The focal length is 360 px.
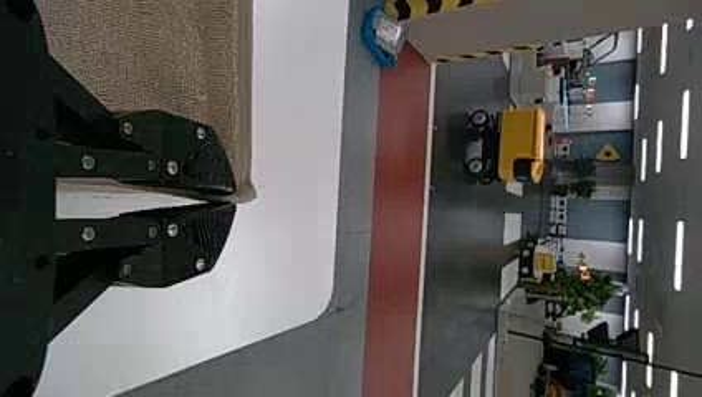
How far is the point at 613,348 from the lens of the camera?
4979mm

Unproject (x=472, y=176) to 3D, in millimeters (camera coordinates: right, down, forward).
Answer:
(1278, -229, 3951)

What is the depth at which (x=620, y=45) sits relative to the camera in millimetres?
11879

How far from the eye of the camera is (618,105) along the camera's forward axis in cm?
1212.8

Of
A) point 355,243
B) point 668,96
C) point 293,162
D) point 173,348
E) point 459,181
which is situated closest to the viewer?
point 173,348

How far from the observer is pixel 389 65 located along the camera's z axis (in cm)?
213.6

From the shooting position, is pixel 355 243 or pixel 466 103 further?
pixel 466 103

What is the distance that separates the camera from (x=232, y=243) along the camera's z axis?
332mm

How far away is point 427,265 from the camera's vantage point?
3.079 meters

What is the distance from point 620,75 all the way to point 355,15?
45.266 ft

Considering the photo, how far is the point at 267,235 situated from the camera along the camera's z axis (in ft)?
1.211

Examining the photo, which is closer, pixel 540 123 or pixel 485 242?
pixel 540 123

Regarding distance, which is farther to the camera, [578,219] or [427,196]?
[578,219]

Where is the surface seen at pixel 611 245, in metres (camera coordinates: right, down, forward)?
(9.192, 1.754, 12.828)

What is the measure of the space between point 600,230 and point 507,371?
350.18 inches

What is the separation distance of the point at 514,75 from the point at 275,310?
6.865 metres

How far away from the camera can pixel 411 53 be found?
2.611 m

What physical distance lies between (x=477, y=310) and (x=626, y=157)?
10945mm

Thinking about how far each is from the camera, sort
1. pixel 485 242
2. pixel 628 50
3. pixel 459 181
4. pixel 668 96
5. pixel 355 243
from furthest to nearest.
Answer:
pixel 628 50
pixel 668 96
pixel 485 242
pixel 459 181
pixel 355 243

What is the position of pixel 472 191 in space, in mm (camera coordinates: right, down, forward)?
(1396, -71, 4314)

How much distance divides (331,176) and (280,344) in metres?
1.323

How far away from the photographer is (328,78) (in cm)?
44.7

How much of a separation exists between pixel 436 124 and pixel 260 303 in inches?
116.74
